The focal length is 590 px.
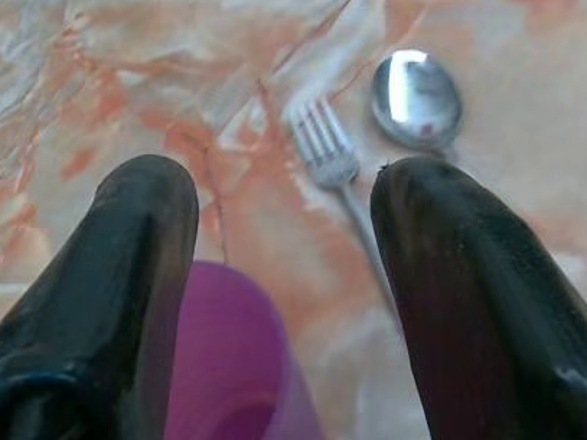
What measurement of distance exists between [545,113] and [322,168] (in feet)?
0.346

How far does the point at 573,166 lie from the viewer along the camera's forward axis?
24.9 centimetres

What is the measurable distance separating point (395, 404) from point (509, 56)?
19.1cm

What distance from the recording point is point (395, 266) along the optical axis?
95 millimetres

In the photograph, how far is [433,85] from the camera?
281mm

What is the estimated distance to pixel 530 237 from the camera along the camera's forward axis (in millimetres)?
72

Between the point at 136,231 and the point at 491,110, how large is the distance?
24.7 centimetres

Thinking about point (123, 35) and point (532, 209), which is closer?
point (532, 209)

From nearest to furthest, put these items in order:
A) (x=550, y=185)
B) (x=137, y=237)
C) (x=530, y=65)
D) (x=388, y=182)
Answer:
(x=137, y=237) → (x=388, y=182) → (x=550, y=185) → (x=530, y=65)

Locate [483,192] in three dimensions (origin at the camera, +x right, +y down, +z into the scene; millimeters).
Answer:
(27, -4, 83)

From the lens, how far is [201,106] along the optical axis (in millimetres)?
356

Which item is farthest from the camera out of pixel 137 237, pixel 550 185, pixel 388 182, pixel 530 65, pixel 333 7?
pixel 333 7

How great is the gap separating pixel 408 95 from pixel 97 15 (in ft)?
1.045

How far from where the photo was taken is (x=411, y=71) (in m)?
0.284

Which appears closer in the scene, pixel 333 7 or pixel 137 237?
pixel 137 237

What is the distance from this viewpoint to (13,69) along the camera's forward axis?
470mm

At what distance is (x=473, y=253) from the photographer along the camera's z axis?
0.227 feet

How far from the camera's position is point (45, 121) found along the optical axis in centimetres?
40.3

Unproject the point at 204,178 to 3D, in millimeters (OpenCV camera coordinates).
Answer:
(-49, -23, 314)

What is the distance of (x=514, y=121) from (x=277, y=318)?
17.8cm

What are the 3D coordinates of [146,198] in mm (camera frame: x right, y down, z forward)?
(-20, -3, 78)

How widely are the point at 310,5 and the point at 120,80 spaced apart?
14.1 cm

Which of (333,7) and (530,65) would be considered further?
(333,7)
